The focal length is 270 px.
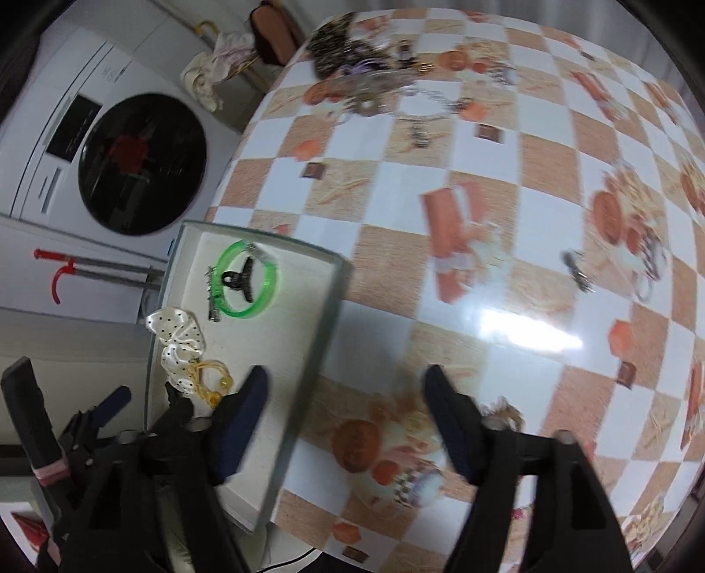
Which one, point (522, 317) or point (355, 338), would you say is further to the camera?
point (355, 338)

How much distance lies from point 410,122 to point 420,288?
0.547ft

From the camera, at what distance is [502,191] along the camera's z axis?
0.603 ft

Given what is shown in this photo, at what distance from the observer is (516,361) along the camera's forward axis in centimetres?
16.8

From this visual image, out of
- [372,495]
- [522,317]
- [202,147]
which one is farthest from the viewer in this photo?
[202,147]

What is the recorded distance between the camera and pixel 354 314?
218mm

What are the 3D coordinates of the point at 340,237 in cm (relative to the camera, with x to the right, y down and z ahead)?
(-0.4, -5.5, 23.1)

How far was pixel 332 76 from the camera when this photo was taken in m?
0.266

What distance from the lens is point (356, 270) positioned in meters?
0.222

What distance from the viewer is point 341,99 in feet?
0.830

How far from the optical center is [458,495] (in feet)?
0.542

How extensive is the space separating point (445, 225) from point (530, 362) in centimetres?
12.5

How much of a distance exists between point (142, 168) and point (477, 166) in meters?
0.917

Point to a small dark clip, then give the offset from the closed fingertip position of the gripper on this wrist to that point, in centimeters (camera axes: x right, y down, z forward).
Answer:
(577,269), offset (18.2, -6.1, 2.5)

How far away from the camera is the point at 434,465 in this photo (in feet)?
0.583

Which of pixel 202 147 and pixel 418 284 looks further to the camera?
pixel 202 147

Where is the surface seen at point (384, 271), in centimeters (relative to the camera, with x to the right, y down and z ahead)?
(3.1, -2.3, 21.4)

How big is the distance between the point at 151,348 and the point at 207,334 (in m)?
0.090
